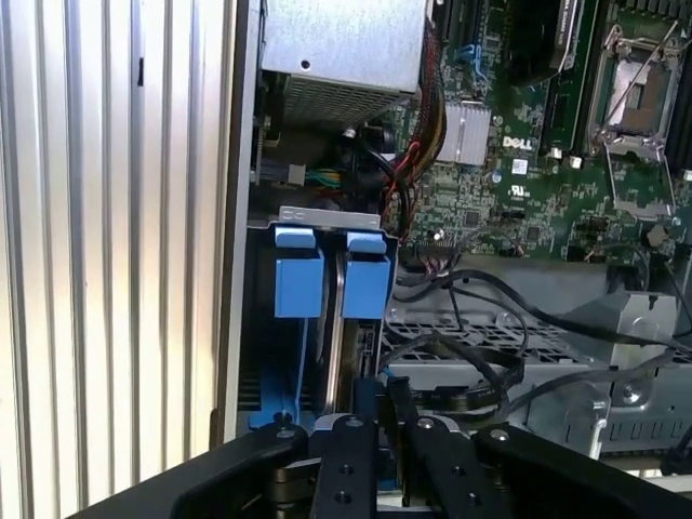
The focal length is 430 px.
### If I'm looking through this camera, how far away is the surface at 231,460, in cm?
8.7 cm

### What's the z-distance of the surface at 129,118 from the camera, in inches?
11.6 in

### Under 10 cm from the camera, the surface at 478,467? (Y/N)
Y

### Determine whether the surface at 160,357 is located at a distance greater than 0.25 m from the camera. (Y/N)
Y

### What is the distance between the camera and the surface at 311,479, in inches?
3.7 in

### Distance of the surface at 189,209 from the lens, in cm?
32.0 cm

